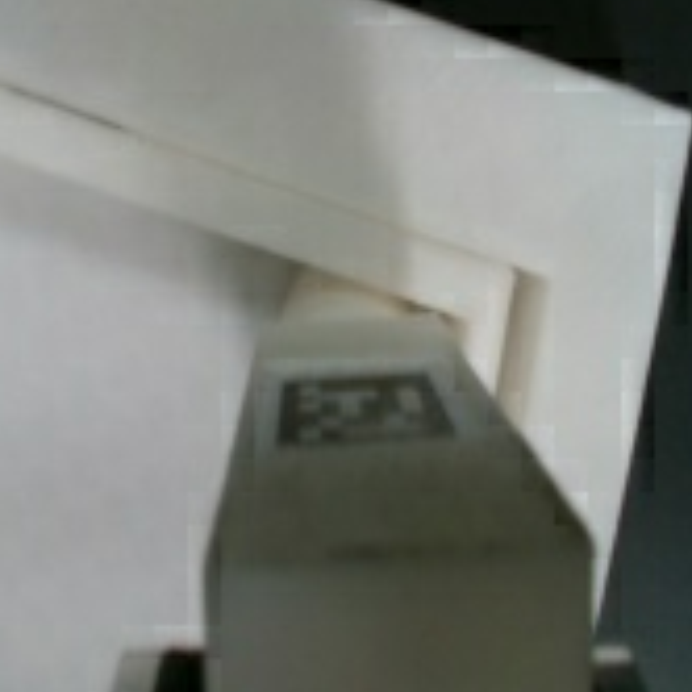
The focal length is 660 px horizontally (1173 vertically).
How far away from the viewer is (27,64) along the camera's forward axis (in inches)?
4.29

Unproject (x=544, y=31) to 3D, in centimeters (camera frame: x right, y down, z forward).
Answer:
(4.0, -3.5, 13.3)

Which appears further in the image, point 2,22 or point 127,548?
point 127,548

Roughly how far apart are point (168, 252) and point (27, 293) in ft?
0.103

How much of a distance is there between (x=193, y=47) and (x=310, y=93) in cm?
2.0

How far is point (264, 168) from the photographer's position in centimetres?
11.1

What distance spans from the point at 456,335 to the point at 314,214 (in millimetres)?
28

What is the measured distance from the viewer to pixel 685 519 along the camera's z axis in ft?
0.497

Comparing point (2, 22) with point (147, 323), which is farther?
point (147, 323)

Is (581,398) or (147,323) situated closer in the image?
(581,398)

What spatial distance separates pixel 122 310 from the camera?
0.461 ft

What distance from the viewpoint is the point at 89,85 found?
4.31 inches

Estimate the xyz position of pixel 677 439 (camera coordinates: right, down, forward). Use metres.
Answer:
(0.073, 0.012, 0.148)

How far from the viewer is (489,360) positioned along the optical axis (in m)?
0.118

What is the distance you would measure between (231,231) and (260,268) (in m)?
0.025

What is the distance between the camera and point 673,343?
144mm

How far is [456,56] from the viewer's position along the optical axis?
109mm

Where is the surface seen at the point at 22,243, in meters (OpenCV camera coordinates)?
(-0.068, -0.012, 0.138)

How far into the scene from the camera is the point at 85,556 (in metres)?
0.150
